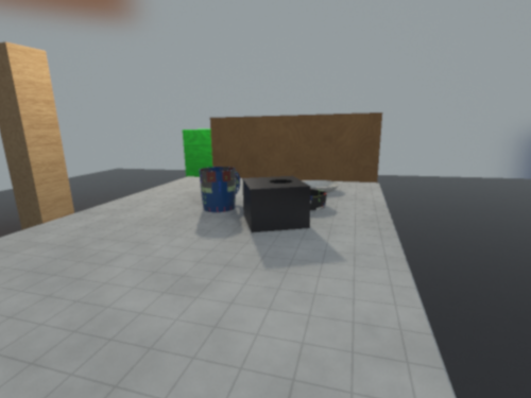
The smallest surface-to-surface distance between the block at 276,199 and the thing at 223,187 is 38 millimeters.
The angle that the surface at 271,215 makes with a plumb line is 0°.
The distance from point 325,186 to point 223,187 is 320 millimeters.
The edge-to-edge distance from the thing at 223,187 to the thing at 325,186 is 164 millimeters.
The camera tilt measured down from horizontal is 14°.
